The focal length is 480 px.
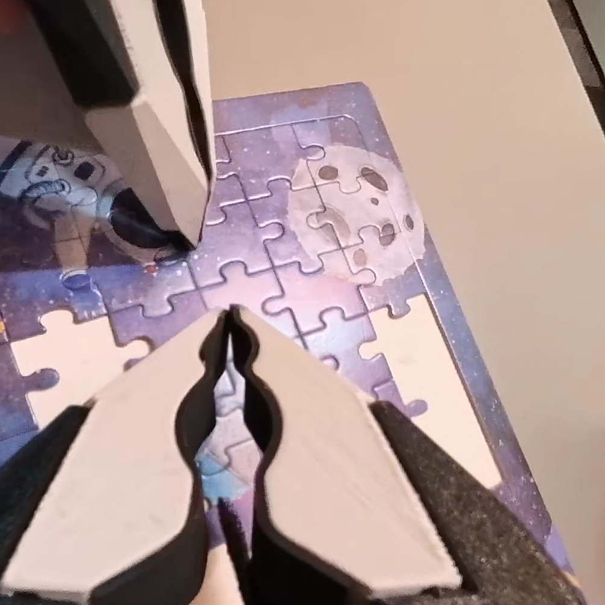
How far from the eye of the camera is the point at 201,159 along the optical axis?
5.87 inches

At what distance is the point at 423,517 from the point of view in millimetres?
72

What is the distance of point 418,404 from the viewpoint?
193 millimetres

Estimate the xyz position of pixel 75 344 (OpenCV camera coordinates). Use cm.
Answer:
(-7.1, 1.3, 14.4)

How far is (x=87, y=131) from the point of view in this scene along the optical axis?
0.402 ft

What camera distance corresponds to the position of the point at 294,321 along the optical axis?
0.180m

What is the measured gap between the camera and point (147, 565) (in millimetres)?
60

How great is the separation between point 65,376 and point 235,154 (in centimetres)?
10.5

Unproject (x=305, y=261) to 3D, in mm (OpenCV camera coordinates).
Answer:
(0, -15, 190)

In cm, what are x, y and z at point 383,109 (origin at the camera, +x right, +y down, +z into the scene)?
(3.3, -8.3, 23.2)

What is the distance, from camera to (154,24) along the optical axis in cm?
11.2

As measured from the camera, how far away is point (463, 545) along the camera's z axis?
68 mm

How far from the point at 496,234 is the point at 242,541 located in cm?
17.5

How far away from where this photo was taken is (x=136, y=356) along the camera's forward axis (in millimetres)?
151
